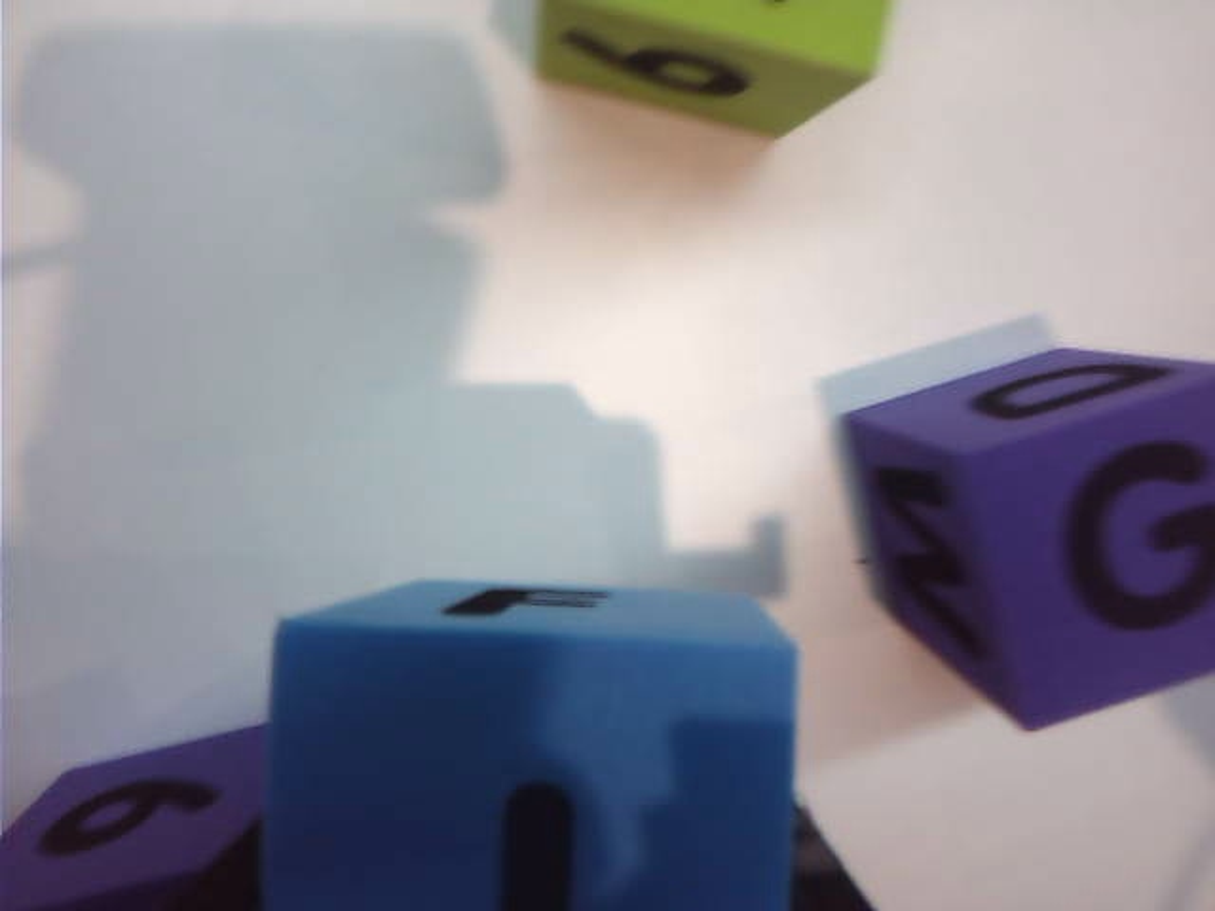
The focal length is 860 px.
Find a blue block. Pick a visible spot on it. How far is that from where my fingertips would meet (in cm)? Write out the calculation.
Where the fingertips would meet: pixel (539, 803), depth ≈ 9.5 cm
Blue block: pixel (486, 748), depth ≈ 7.9 cm
Forward = object depth - fingertip depth = 7.9 - 9.5 = -1.6 cm
Right of the fingertips ≈ -0.3 cm
Down from the fingertips ≈ -1.1 cm
Distance = √(forward² + right² + down²) = √((-1.6)² + (-0.3)² + (-1.1)²) = 2.0 cm
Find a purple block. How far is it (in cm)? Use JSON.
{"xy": [1039, 488], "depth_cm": 13.7}
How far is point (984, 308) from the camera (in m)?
0.183
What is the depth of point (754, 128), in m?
0.168
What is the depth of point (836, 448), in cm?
18.5
